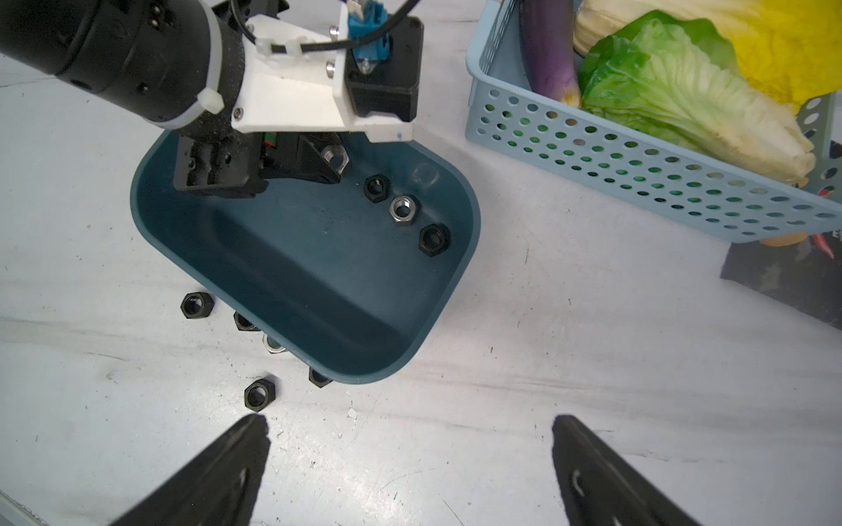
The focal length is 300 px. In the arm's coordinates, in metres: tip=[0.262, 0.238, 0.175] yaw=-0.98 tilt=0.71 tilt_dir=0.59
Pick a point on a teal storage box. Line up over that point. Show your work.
Teal storage box: pixel (291, 255)
Spot straight below the gripper: (411, 377)
Offset right in the image ≈ -0.111 m
Offset up in the image ≈ 0.098 m
Image right, in the arm's axes = (cos(yaw), sin(yaw)) = (cos(-0.98), sin(-0.98)) = (0.557, -0.830)
Image up, in the arm's axes = (-sin(yaw), cos(yaw)) = (0.830, 0.557)
Move = offset right × image right + offset up × image up = -0.111 × (0.557, -0.830) + 0.098 × (0.830, 0.557) = (0.020, 0.147) m
New position = tip + move = (0.262, 0.238) + (0.020, 0.147) = (0.282, 0.385) m
Distance to move = √(0.020² + 0.147²) = 0.148 m
Already lined up (within 0.02 m)? 0.148 ≥ 0.02, so no
